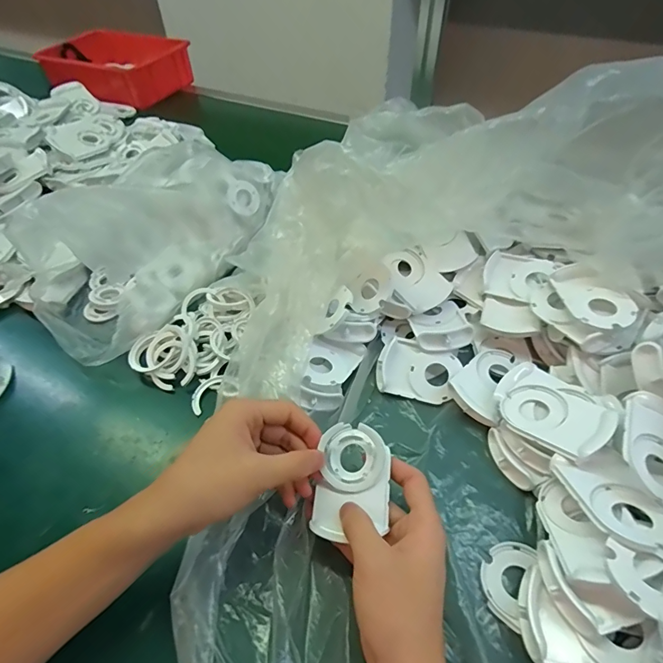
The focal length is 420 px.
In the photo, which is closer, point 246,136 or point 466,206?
point 466,206

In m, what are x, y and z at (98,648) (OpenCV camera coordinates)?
(-0.160, 0.218, 0.292)

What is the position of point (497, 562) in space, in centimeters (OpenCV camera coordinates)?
(12.6, 17.6, 32.2)

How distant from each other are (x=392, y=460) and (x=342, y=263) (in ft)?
0.759

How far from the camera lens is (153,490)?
0.270m

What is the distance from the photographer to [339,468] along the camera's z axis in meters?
0.329

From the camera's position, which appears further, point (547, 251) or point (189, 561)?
point (547, 251)

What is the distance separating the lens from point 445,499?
35.5cm

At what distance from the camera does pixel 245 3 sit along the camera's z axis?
1.419 metres

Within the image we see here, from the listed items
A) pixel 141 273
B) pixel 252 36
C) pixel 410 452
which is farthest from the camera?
pixel 252 36

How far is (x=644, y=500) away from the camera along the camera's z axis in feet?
0.967

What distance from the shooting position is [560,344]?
434 millimetres

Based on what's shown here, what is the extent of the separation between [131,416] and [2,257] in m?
0.288

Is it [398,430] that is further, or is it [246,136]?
[246,136]

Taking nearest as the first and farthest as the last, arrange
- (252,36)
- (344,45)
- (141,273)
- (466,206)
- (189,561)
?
1. (189,561)
2. (466,206)
3. (141,273)
4. (252,36)
5. (344,45)

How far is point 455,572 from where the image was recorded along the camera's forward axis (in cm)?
31.0

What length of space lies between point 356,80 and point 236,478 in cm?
191.2

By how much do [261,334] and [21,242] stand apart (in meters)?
0.285

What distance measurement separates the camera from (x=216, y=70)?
1.511 m

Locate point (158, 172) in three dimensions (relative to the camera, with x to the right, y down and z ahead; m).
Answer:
(-0.239, -0.220, 0.583)

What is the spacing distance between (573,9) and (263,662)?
1.790 metres

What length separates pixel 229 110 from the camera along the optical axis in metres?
1.554

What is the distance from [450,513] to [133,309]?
36.9 centimetres
